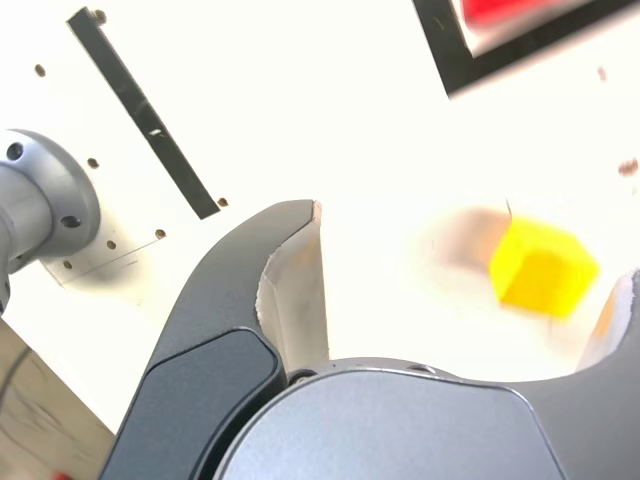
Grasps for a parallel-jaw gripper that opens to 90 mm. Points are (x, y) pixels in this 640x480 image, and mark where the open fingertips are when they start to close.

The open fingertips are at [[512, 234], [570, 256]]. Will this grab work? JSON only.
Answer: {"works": false, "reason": "too_narrow"}

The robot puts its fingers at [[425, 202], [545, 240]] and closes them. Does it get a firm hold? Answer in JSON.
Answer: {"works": false, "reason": "finger_hits_object"}

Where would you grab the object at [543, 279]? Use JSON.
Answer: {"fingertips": [[482, 224], [601, 267]]}

